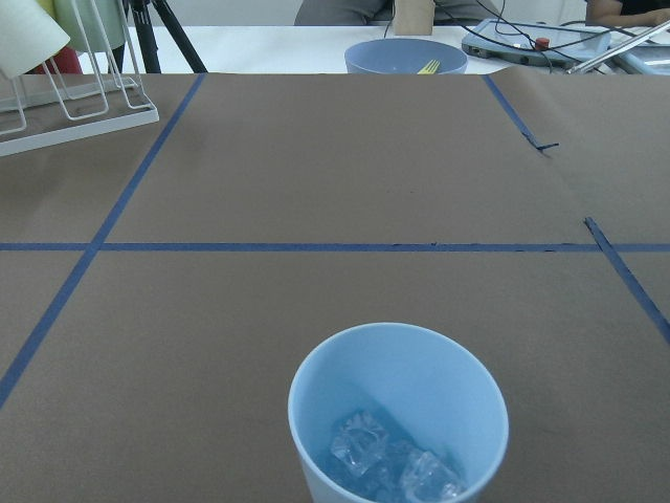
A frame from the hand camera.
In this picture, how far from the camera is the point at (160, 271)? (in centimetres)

35.9cm

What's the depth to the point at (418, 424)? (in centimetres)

21.8cm

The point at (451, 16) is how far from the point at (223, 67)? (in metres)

0.695m

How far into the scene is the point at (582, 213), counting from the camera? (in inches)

16.6in

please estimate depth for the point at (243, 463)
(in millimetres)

245mm

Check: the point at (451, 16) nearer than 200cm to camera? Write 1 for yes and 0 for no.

1

